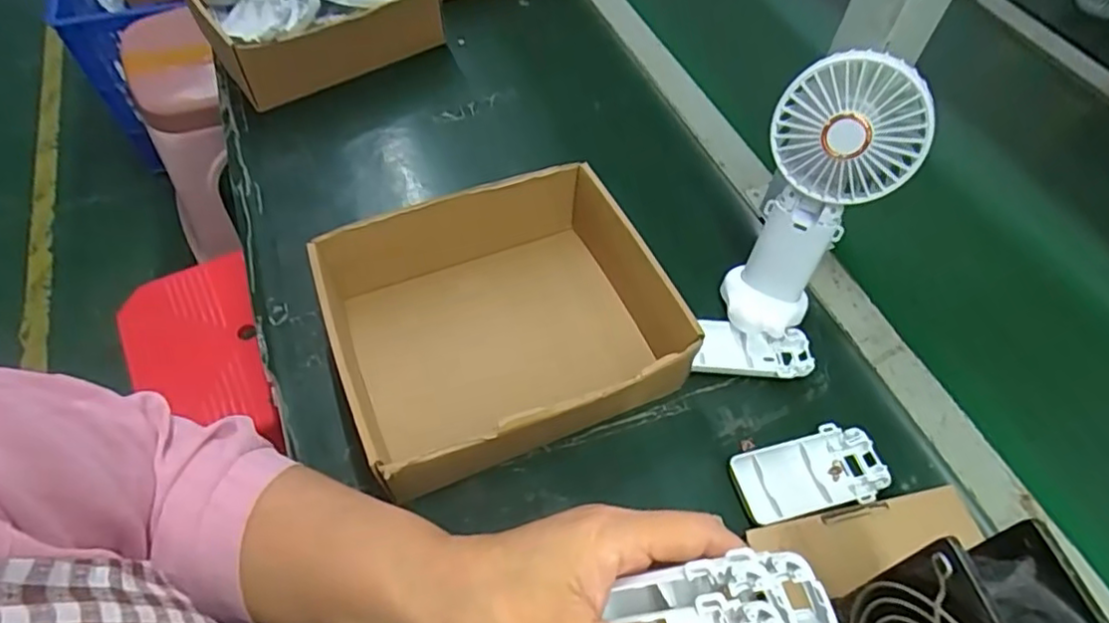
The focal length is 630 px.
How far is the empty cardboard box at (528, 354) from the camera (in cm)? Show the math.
Opposite edges: (342, 386), (655, 257)
Actual size: about 23.4 cm
Apparent size = sqrt((655 - 342)^2 + (386 - 257)^2) = 339 px
Depth = focal length * actual size / apparent size = 630 * 23.4 / 339 = 43.5 cm
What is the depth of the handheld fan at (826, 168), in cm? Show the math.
Opposite edges: (913, 66), (726, 312)
Actual size: about 20.3 cm
Apparent size = sqrt((913 - 726)^2 + (312 - 66)^2) = 309 px
Depth = focal length * actual size / apparent size = 630 * 20.3 / 309 = 41.4 cm
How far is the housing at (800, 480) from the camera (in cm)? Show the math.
Opposite edges: (740, 500), (876, 453)
Actual size: about 9.3 cm
Apparent size = sqrt((876 - 740)^2 + (500 - 453)^2) = 144 px
Depth = focal length * actual size / apparent size = 630 * 9.3 / 144 = 40.7 cm
